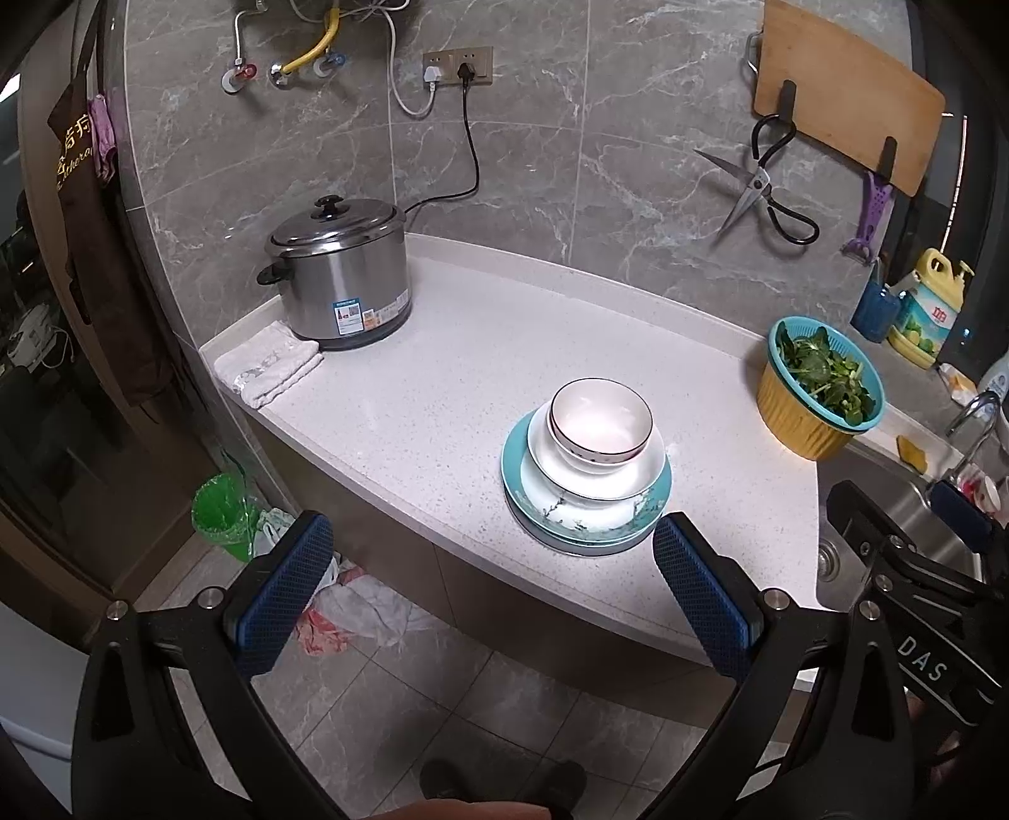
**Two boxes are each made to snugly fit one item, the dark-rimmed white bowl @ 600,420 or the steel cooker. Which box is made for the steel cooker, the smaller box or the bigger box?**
the bigger box

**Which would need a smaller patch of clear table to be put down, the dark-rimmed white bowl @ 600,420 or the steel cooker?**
the dark-rimmed white bowl

